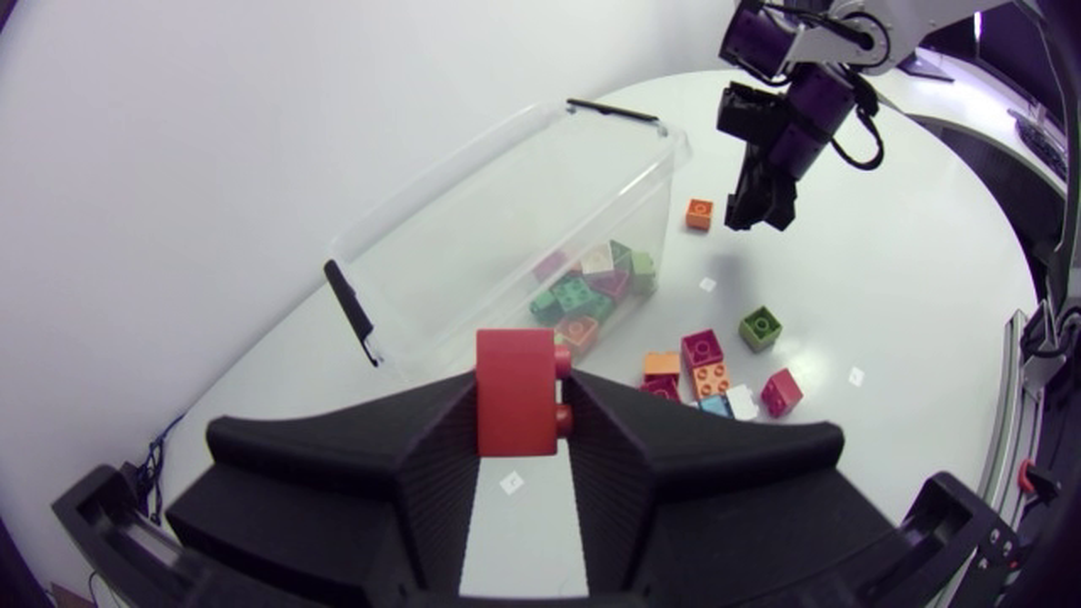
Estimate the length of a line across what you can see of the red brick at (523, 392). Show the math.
Real size ≈ 3.4 cm
Endpoints: (522, 327), (525, 456)
Size in the image = √((525 − 522)² + (456 − 327)²) = 129 px
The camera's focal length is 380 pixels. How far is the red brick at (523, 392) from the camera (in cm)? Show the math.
Depth = focal length × real size / size in the image = 380 × 3.4 / 129 = 10.0 cm
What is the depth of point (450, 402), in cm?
7.1
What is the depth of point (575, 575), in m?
0.232
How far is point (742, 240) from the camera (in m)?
0.405
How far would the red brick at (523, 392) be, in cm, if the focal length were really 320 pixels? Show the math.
Depth = focal length × real size / size in the image = 320 × 3.4 / 129 = 8.4 cm
